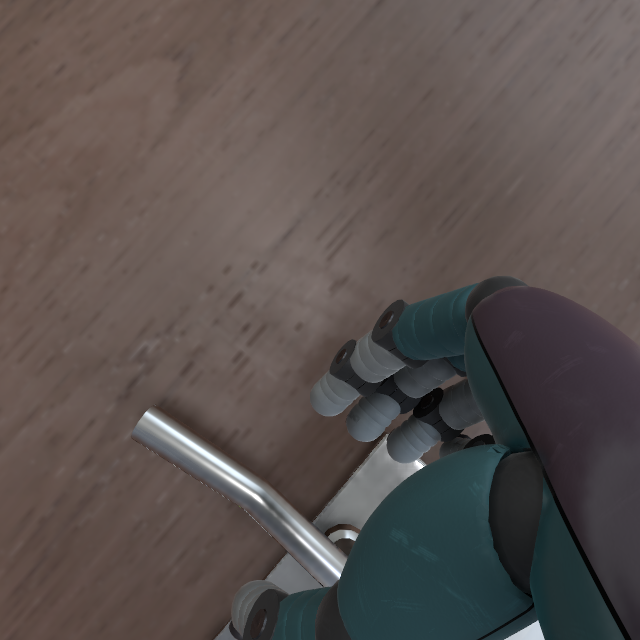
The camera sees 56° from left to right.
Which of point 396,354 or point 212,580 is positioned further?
point 212,580

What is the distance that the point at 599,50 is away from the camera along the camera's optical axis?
0.326 metres

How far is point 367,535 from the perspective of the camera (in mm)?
109

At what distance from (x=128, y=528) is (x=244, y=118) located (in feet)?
0.708

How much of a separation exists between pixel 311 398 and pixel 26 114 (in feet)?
0.704

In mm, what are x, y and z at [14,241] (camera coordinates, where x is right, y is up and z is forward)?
(-152, 39, 298)

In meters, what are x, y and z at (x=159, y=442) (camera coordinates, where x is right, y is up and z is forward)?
(-0.065, -0.049, 0.242)

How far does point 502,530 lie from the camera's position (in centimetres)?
9.1

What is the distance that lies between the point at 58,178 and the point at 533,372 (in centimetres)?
27.0

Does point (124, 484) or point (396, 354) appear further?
point (124, 484)

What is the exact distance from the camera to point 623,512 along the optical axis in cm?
7.7

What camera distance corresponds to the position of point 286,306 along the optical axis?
0.309m

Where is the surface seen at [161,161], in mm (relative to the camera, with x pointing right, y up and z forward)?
(-81, 81, 305)

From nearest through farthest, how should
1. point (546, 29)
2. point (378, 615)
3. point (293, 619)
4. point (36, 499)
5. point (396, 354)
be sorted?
point (378, 615) < point (293, 619) < point (396, 354) < point (36, 499) < point (546, 29)

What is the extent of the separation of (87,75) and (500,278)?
0.255 meters

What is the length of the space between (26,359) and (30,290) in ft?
0.112

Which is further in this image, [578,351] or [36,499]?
[36,499]

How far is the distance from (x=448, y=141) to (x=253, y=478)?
20.0cm

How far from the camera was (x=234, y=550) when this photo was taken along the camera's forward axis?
11.94 inches

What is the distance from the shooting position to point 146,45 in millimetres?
306

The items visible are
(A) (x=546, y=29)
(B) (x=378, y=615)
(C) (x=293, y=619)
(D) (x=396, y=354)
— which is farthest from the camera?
(A) (x=546, y=29)

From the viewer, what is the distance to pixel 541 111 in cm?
32.3

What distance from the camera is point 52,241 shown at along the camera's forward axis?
30.0cm
